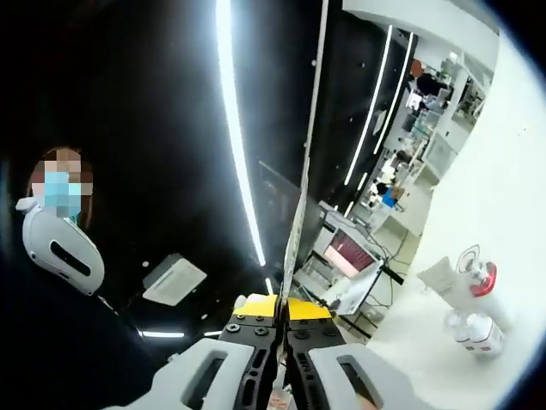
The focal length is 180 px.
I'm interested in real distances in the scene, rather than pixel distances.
The segment joining the point at column 263, row 101 and the point at column 194, row 141 has a length of 111 centimetres.
The segment joining the point at column 260, row 113 and the point at column 194, row 209 has a length of 168 centimetres.
The segment joining the point at column 353, row 173 and the point at column 289, row 133 has a length of 348 centimetres.
Of the point at column 194, row 141 and the point at column 263, row 101, nearest the camera position is the point at column 194, row 141.
Of the point at column 194, row 209 and the point at column 211, row 302, nearest the camera position is the point at column 194, row 209.
From the viewpoint of this photo, the point at column 289, row 133 is 301 centimetres away.
